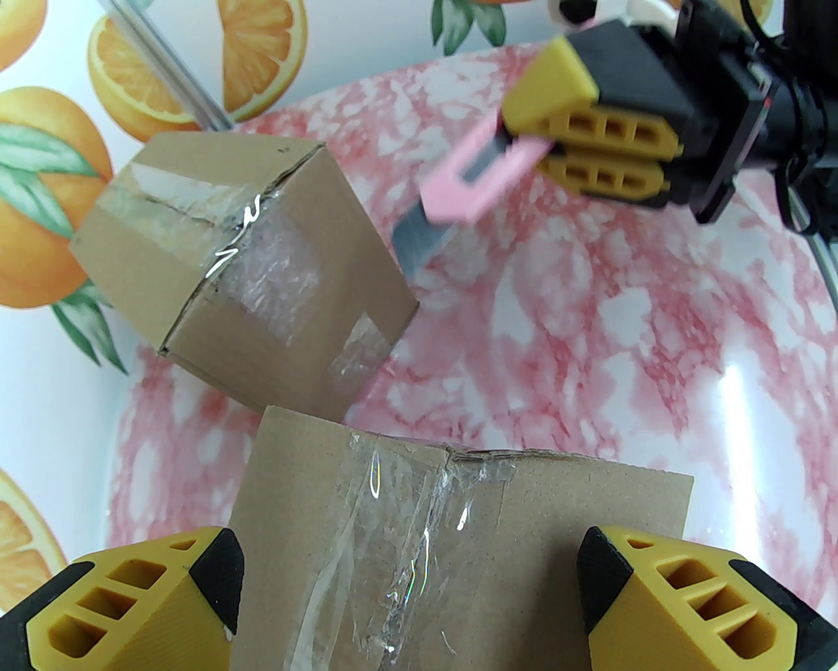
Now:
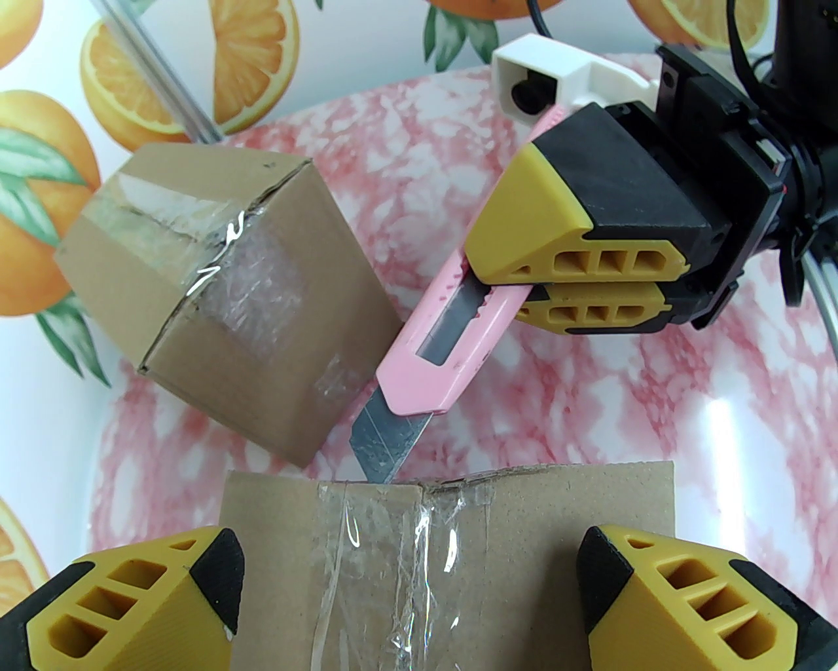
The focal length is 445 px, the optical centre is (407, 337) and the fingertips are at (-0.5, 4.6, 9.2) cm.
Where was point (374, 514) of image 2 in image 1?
[398, 470]
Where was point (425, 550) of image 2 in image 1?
[439, 514]
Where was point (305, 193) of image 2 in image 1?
[320, 176]
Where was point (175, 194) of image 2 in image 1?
[190, 181]
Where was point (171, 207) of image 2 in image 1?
[186, 193]
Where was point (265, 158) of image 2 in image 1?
[279, 143]
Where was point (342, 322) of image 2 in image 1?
[358, 301]
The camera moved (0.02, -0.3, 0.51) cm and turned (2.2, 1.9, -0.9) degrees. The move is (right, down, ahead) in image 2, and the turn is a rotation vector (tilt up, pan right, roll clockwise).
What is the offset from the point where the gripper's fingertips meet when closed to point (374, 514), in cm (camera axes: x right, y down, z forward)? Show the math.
Match in image 1: (398, 470)
Lens distortion: too large to triangulate
Depth by eye ≈ 11.6 cm
Right of the camera ≈ -0.9 cm
Down from the camera ≈ 4.9 cm
Offset = (right, down, depth) - fingertips = (-0.9, 4.9, 11.6) - (-0.5, 4.6, 9.2) = (-0.4, 0.3, 2.4) cm
If I closed now, would that point be between the fingertips? no
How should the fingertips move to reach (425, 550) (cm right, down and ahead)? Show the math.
Match in image 1: (439, 514)
Lens distortion: too large to triangulate
Depth by eye ≈ 10.8 cm
Right of the camera ≈ 0.5 cm
Down from the camera ≈ 5.6 cm
Offset = (right, down, depth) - fingertips = (0.5, 5.6, 10.8) - (-0.5, 4.6, 9.2) = (1.0, 1.0, 1.6) cm
If I closed now, would that point be between the fingertips? maybe
